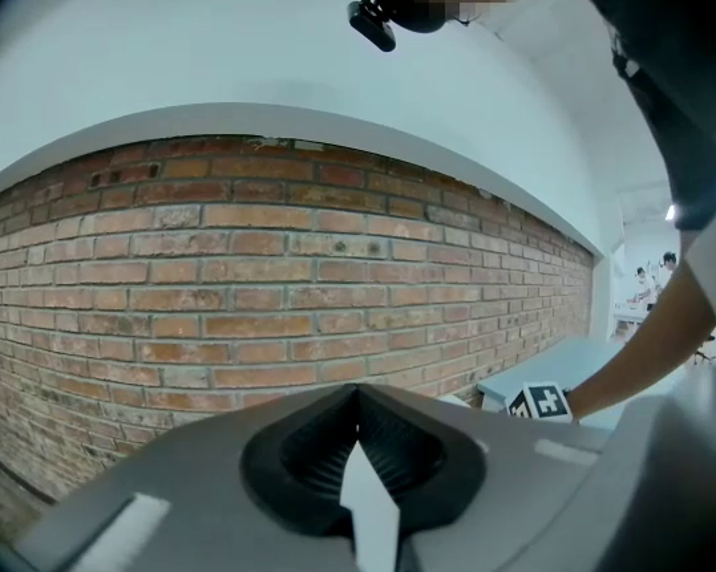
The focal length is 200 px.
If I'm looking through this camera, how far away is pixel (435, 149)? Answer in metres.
around 0.390 metres
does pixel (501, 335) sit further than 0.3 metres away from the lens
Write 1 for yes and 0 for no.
1
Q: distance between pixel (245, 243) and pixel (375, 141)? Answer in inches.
around 13.9 inches
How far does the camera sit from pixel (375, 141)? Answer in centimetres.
around 37.9 centimetres
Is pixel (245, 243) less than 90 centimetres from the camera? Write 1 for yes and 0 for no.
1
